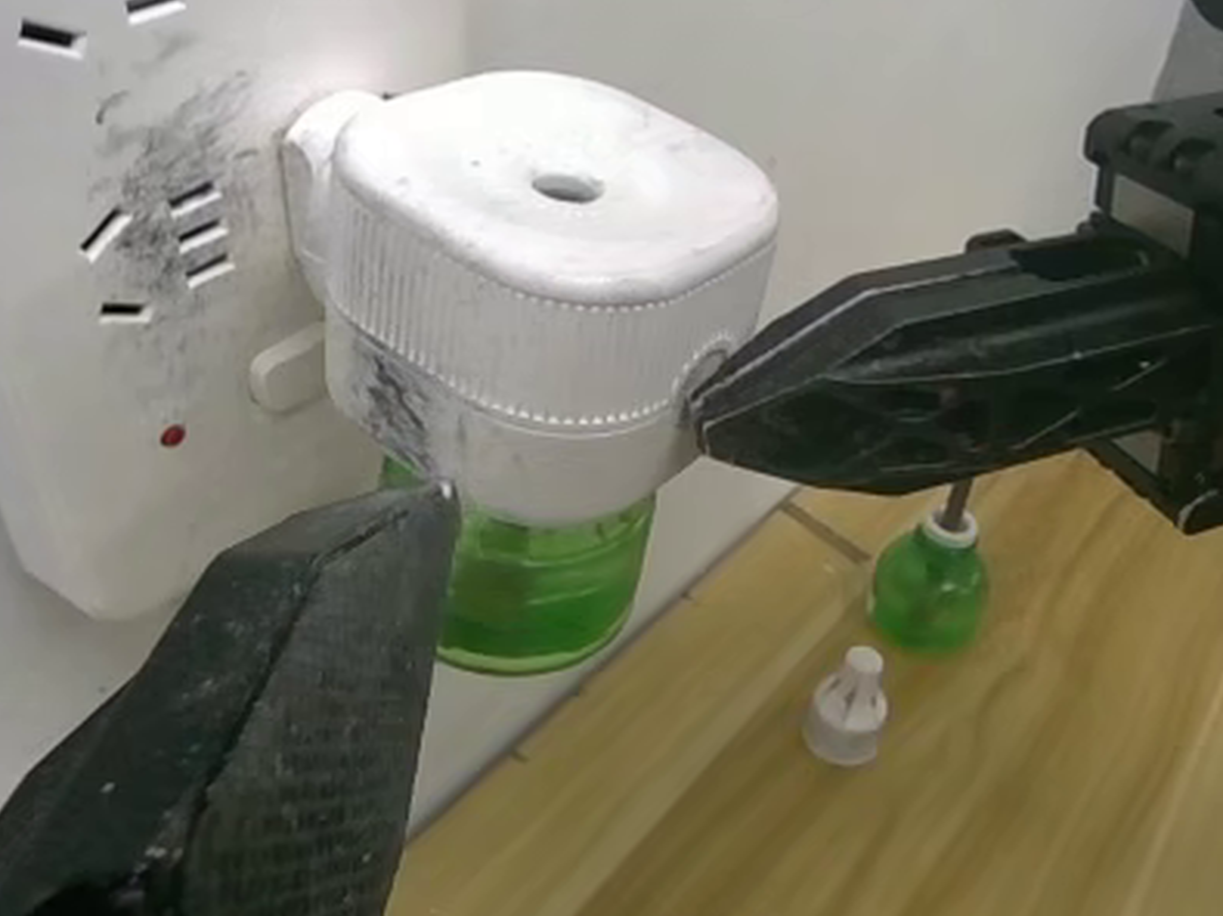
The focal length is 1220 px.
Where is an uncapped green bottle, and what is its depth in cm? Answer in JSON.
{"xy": [927, 592], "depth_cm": 43.2}
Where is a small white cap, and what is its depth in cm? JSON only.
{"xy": [843, 710], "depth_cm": 39.4}
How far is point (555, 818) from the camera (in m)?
0.374
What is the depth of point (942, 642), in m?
0.448
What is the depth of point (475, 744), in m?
0.373
